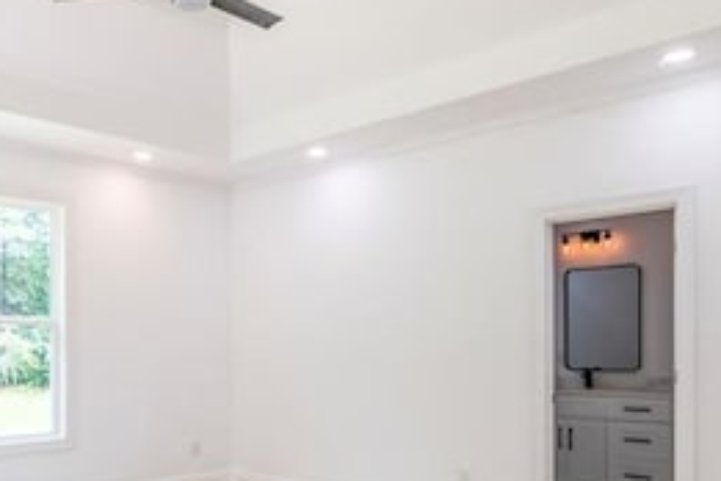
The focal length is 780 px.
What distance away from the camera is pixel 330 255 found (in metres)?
6.26

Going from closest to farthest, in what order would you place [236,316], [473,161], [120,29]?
[120,29] → [473,161] → [236,316]

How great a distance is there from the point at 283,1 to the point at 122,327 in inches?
106

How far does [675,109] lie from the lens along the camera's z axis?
4988 millimetres

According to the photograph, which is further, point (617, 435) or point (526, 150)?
point (617, 435)

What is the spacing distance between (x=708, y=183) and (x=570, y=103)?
893mm

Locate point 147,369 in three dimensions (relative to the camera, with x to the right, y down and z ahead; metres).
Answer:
(-1.70, 1.02, 5.98)

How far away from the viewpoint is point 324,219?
6.34m

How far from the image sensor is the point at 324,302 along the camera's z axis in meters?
6.24

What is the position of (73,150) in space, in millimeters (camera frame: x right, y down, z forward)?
(-2092, -667, 5461)

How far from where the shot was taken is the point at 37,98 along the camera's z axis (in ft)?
15.4

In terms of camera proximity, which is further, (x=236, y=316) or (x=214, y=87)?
(x=236, y=316)

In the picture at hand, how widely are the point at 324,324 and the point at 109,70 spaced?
2.56 m

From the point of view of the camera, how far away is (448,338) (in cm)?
559

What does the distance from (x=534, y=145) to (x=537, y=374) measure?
1.44 meters

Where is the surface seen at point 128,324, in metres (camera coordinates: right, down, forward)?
(-1.82, 0.65, 5.87)

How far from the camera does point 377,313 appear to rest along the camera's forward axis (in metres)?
5.94

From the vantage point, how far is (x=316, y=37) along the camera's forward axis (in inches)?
198

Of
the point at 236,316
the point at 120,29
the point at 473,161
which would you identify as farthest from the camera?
the point at 236,316

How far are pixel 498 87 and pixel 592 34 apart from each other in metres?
0.53

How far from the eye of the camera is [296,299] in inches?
252

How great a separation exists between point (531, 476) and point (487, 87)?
2377 mm
